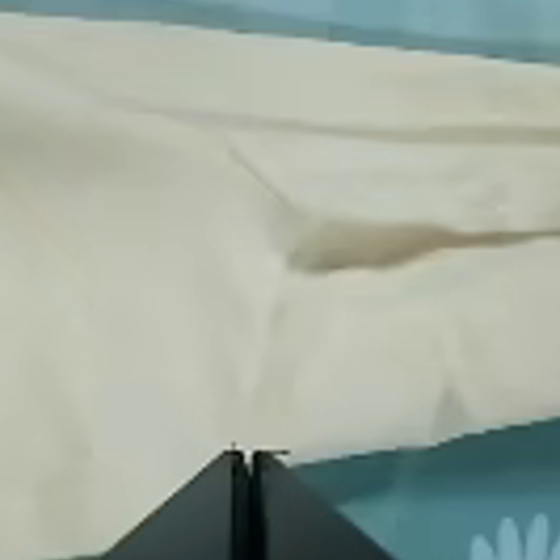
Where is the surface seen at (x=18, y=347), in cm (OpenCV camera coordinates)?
(-7.9, 2.0, 30.6)

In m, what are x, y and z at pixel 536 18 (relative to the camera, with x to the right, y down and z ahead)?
(0.115, -0.117, 0.462)

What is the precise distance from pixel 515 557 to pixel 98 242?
23.4 cm

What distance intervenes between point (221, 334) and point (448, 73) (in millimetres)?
158

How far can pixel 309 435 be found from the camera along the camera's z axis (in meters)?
0.370

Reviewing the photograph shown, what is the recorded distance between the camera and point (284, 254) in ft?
1.211

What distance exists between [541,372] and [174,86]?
0.213m

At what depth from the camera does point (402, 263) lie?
1.325 ft

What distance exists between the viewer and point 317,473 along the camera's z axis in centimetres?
37.4

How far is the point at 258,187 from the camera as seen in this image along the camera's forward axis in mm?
364

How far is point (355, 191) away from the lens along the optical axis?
0.392 metres

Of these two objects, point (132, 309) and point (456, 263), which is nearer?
point (132, 309)

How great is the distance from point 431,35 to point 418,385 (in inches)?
5.65

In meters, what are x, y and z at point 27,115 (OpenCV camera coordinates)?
(-0.078, -0.051, 0.314)

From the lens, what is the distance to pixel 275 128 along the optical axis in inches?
14.61

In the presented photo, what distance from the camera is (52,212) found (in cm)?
31.6

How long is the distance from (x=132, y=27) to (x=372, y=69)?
106 mm

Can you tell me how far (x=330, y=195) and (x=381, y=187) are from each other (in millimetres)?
26

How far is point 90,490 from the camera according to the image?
0.315 m

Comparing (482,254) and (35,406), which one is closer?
(35,406)

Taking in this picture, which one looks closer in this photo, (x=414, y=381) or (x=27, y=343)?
(x=27, y=343)
